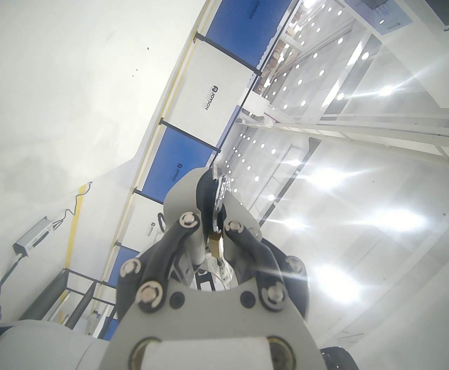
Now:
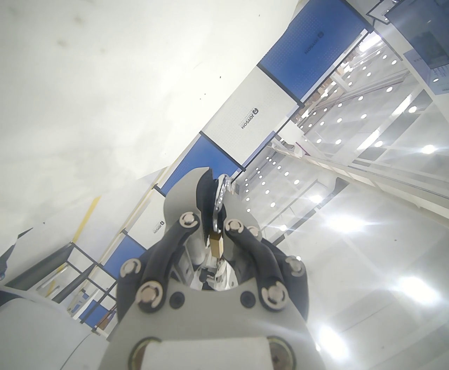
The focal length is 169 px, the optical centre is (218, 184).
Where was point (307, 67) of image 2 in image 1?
[255, 33]
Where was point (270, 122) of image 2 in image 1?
[232, 97]
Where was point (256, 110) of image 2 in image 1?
[215, 87]
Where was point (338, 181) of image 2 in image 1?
[311, 141]
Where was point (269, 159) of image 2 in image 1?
[243, 135]
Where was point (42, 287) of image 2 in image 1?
[51, 319]
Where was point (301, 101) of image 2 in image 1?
[257, 68]
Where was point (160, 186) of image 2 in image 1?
[140, 189]
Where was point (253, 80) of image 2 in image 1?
[205, 57]
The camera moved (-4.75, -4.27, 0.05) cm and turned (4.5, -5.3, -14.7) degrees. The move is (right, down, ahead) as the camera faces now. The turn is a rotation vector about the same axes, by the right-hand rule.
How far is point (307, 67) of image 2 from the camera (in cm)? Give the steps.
In image 1: (255, 33)
Lens distortion: too large to triangulate
Depth: about 255.7 cm
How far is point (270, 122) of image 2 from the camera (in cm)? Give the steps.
In image 1: (232, 97)
Lens distortion: small
Corrected for the turn = (232, 97) rotated by (-4.5, 5.3, 14.7) degrees = (267, 120)
Disparity in x = 267 - 270 = -3 px, too small to triangulate
Depth: about 288.2 cm
